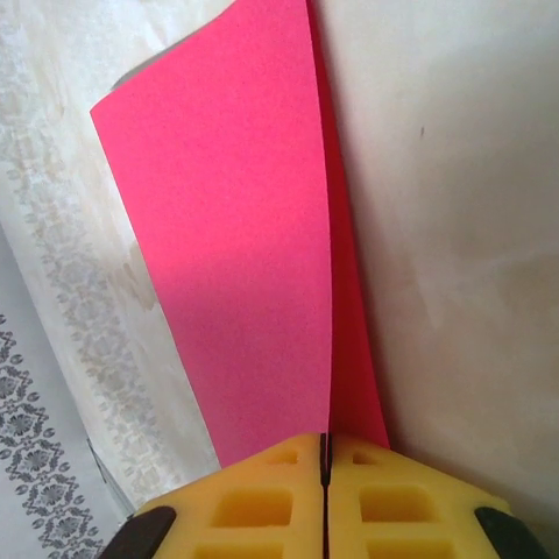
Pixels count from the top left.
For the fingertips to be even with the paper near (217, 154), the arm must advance 31 millimeters.
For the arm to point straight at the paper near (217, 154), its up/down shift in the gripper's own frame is 55 millimeters up.
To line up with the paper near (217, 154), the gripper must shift left.
